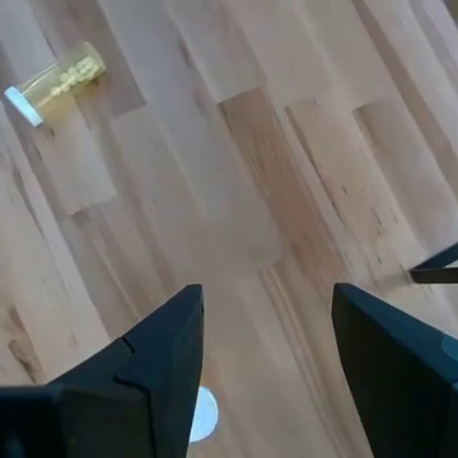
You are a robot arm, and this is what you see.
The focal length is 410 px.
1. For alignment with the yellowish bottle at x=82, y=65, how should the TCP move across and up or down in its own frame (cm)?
left by 11.5 cm, then up by 6.3 cm
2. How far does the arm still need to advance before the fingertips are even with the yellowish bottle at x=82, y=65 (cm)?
20.3 cm
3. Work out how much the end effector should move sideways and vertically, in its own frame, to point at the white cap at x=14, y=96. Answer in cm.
left by 14.6 cm, then up by 4.5 cm
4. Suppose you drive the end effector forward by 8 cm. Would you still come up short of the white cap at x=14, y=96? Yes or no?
yes
